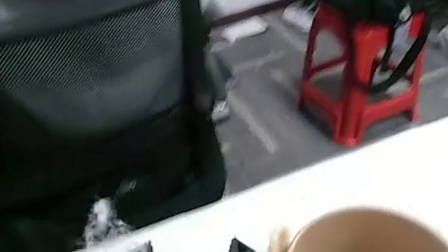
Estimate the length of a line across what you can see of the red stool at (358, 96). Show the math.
Real size: about 39.5 cm
Endpoints: (350, 146), (371, 25)
Apparent size = sqrt((371 - 350)^2 + (146 - 25)^2) = 123 px
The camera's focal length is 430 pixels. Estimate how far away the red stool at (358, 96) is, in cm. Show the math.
Distance from the camera = focal length * real size / apparent size = 430 * 39.5 / 123 = 138.1 cm
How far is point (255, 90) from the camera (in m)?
1.684
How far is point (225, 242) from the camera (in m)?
0.397
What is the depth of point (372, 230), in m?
0.211
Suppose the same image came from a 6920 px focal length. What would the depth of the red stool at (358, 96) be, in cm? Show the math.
Distance from the camera = focal length * real size / apparent size = 6920 * 39.5 / 123 = 2222.3 cm
